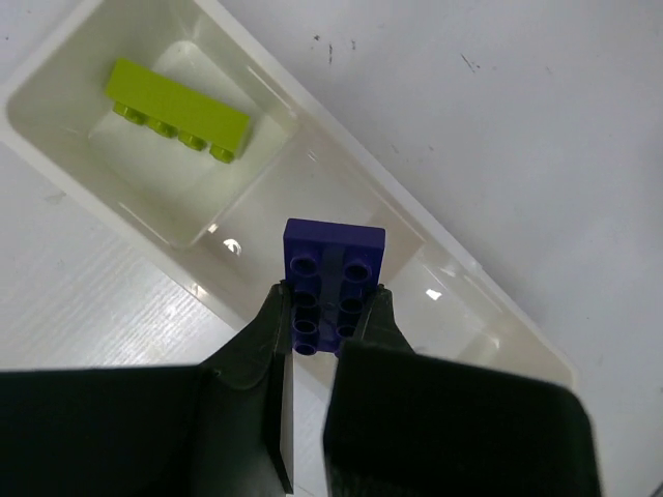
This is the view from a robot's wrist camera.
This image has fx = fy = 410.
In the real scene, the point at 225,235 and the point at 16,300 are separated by 4.6 inches, point to point.
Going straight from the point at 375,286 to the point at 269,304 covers 1.4 inches.
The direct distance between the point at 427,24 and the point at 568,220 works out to 6.1 inches.
